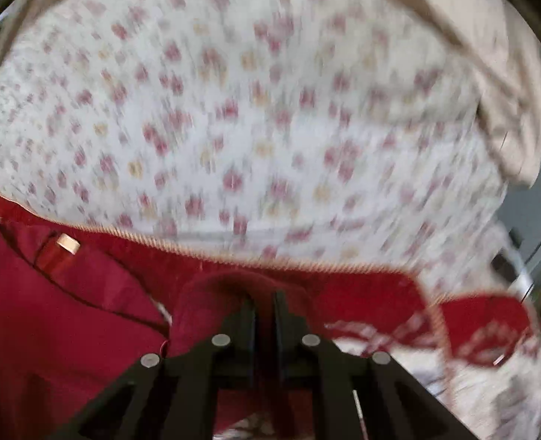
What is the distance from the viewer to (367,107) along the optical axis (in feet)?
1.011

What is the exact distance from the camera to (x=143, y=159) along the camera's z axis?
0.897 feet

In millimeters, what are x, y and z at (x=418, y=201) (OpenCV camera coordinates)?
(238, -33, 312)

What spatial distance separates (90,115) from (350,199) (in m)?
0.424

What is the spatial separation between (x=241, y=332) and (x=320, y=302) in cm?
21.7

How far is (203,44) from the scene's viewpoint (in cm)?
25.4

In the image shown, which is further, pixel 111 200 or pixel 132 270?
pixel 111 200

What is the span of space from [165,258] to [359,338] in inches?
10.75

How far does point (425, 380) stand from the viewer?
0.557ft

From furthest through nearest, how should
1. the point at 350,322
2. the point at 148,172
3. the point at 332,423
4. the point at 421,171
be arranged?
the point at 421,171, the point at 148,172, the point at 350,322, the point at 332,423

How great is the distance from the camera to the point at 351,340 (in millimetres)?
227

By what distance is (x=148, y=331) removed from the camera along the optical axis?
17.8 centimetres

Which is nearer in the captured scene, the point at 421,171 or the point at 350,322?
the point at 350,322

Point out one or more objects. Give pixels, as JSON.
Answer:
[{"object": "red shirt", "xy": [66, 318]}]

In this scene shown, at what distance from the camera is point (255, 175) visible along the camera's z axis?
29.4 centimetres

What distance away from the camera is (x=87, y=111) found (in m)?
0.249

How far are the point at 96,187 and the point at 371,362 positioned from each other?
37.9cm

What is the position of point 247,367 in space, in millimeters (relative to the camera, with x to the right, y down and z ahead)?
(-7, 48, 63)
